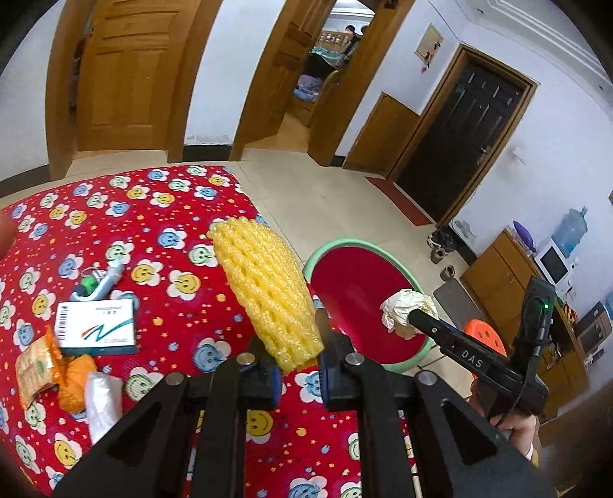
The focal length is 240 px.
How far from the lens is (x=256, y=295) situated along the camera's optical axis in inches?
3.76

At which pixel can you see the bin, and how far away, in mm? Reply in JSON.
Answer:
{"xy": [324, 251], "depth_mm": 378}

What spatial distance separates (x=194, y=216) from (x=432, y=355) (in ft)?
3.919

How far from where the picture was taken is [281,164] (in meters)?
1.813

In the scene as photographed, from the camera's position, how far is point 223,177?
39.7 cm

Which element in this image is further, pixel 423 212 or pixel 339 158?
pixel 423 212

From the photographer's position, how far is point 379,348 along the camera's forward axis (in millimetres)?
459

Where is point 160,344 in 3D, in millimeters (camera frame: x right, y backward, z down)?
(-132, -176, 84)

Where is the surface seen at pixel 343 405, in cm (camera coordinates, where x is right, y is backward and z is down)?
(1.3, -6.5, 5.0)

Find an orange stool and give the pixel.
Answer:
(483, 339)

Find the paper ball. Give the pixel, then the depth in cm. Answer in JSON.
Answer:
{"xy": [406, 310], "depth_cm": 22.9}

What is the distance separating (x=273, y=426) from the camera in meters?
0.165

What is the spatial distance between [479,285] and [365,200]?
47.41 inches

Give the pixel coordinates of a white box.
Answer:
[96, 326]

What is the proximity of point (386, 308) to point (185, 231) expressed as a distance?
26.3 centimetres

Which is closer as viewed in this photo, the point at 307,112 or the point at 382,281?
the point at 382,281

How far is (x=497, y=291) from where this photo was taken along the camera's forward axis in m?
1.341

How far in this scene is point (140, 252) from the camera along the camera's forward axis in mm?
230

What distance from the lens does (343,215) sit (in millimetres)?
1602

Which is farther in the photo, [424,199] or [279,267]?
[424,199]

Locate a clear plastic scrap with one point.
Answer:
(102,402)

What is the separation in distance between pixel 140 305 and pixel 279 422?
174mm

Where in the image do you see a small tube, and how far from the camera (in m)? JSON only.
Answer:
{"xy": [103, 285], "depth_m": 0.170}
